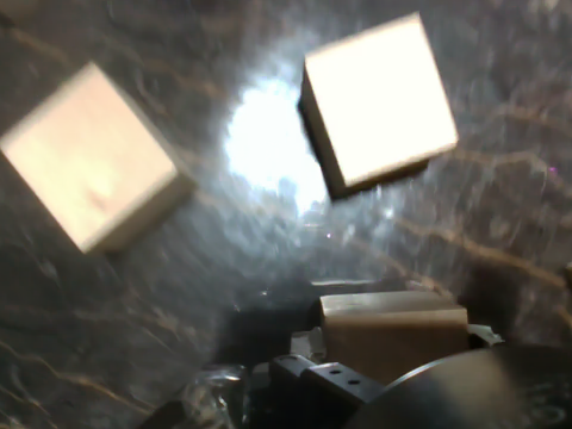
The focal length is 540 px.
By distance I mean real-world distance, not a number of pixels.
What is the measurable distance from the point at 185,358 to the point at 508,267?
0.160 m

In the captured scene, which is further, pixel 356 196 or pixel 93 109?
pixel 356 196

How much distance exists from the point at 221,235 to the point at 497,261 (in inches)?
5.23

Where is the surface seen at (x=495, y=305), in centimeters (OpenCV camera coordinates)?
(10.0, 4.4, 25.7)

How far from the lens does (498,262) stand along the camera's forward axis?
25.7 cm

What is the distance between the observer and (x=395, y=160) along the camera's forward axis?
210 millimetres

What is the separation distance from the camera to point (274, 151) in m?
0.258

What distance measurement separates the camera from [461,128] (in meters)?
0.258

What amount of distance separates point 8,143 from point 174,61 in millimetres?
86

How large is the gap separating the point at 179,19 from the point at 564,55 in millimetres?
184

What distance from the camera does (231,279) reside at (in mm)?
257

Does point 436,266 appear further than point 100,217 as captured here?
Yes

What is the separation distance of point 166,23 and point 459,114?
0.480 ft

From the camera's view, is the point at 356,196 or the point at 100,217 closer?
the point at 100,217

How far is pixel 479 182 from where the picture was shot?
10.14 inches

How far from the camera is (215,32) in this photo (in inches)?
10.17

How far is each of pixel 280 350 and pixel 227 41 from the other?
15.0 centimetres

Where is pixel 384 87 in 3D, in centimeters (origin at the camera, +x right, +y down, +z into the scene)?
(3.8, -4.9, 21.0)

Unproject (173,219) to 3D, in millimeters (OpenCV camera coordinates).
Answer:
(-54, 3, 258)

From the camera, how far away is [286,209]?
258 millimetres

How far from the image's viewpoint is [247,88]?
0.258 meters
